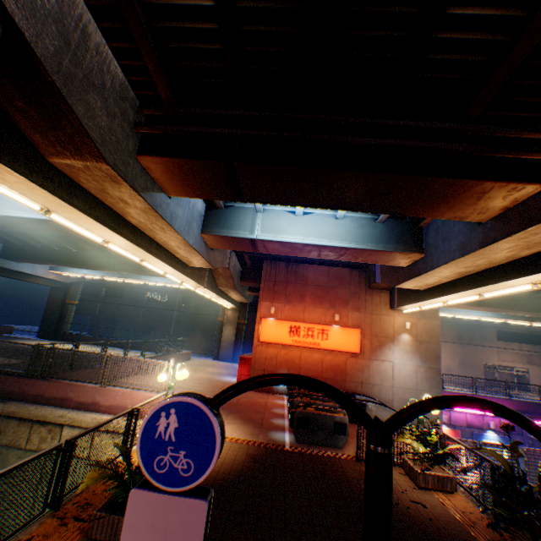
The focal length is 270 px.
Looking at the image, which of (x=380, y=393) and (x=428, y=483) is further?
(x=380, y=393)

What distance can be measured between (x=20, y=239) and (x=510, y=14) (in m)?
32.6

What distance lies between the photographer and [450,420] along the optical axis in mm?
20438

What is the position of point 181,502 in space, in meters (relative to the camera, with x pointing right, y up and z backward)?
(-0.56, -1.45, -1.68)

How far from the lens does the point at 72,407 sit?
10328 mm

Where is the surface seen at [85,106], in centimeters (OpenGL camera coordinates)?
(-346, 307, -507)

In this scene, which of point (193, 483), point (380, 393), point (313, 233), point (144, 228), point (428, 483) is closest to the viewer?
point (193, 483)

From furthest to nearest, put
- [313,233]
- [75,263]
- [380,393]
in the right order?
1. [75,263]
2. [380,393]
3. [313,233]

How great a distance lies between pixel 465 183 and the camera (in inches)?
253

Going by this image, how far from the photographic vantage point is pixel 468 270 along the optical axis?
10172mm

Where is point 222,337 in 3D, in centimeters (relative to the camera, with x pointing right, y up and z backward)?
(-557, -783, -3153)

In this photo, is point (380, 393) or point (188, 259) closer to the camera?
point (188, 259)

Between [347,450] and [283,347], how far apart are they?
891 centimetres

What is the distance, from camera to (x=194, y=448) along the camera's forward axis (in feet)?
5.74

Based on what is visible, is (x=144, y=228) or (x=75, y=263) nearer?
(x=144, y=228)

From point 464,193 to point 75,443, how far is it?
1037 cm

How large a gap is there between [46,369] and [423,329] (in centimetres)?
2045

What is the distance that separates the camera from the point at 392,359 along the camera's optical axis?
1767 cm

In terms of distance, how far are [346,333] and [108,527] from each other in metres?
15.6

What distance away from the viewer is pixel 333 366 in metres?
17.7

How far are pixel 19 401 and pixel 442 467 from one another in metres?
15.0

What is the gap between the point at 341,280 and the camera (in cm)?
1903

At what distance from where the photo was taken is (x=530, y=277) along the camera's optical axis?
810 centimetres
